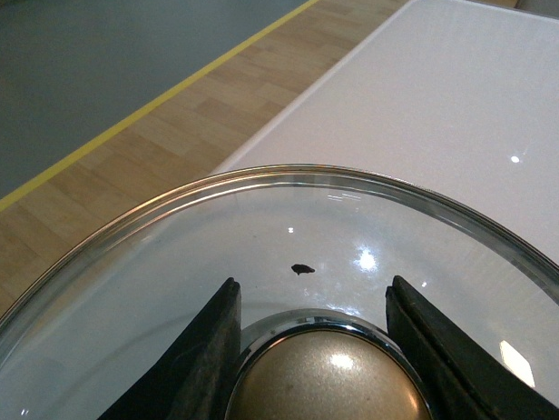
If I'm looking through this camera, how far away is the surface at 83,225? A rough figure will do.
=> 1.2 m.
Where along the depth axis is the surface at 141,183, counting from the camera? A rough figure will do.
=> I'd estimate 1.3 m.
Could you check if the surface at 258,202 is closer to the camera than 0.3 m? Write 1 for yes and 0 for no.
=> 1
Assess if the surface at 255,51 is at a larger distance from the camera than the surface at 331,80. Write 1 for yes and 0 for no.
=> 1
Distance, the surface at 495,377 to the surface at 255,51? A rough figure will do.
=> Roughly 2.2 m.
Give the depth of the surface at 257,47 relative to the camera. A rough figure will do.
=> 2.1 m, roughly.
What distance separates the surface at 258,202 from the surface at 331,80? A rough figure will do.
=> Just about 0.2 m.
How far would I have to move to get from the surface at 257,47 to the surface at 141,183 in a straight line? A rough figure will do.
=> Roughly 1.1 m.
